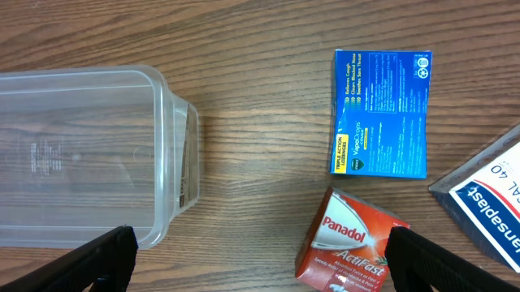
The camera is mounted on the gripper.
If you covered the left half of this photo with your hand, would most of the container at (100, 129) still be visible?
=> no
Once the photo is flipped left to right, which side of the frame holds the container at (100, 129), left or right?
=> right
